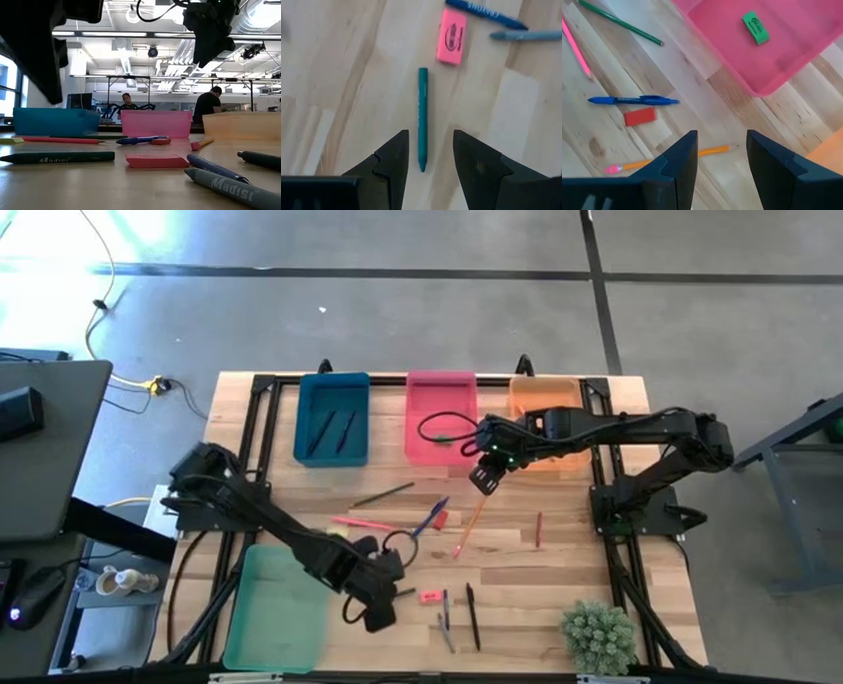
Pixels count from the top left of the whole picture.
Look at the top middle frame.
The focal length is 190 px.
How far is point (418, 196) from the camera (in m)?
0.163
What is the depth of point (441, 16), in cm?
17.3
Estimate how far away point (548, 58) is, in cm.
19.5
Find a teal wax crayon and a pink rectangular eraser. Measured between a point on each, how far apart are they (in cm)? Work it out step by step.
Teal wax crayon: pixel (423, 118), depth ~ 16.1 cm
Pink rectangular eraser: pixel (451, 42), depth ~ 17.1 cm
Difference across the image ~ 7.3 cm
Depth difference = 17.1 - 16.1 = 1.0 cm
Total distance = sqrt(difference across the image**2 + depth difference**2) = sqrt(7.3**2 + 1.0**2) = 7.4 cm
